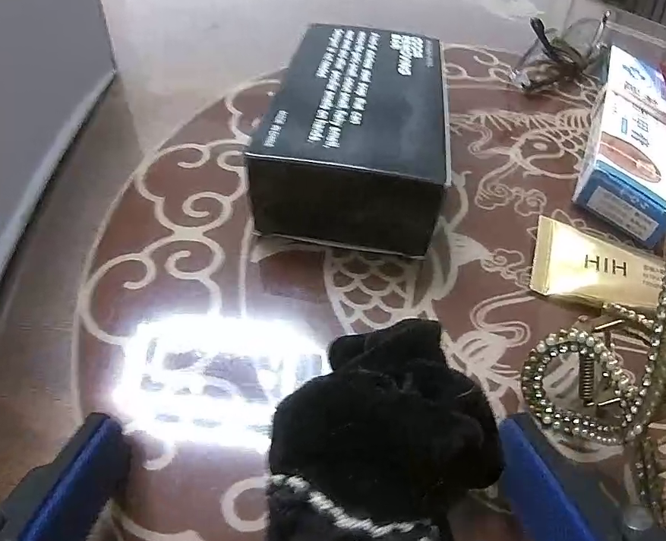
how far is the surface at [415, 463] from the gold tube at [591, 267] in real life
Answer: 0.105 m
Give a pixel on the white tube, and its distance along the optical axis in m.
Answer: Not in the image
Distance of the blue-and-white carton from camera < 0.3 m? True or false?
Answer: True
